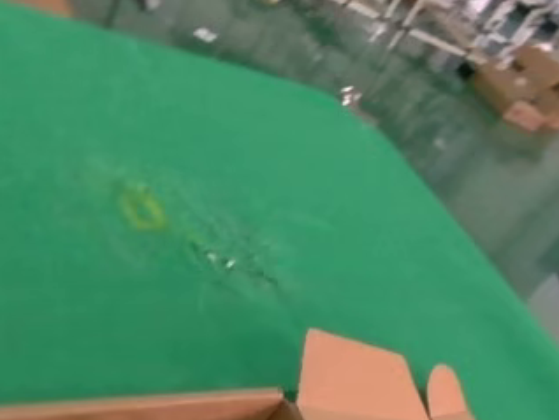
Point 43,396 is how far from the camera, in metres? Digits only.

0.34

How far does point 264,181 lie from the point of view of this shot, in metres? Digits only.

0.64

Which is closest to the camera between point 433,50 and point 225,9?

point 225,9

Is it point 55,46 or point 505,85 that's closer to the camera?

point 55,46

Give the depth of point 238,28 relative to the camera. Give it in metres. Digits only.

3.64

Checking: how far is point 238,28 from point 505,85, in metres? Digits only.

2.13

Give an estimate of the distance between point 55,46 and point 264,181. Give it in metres. Digits only.

0.23

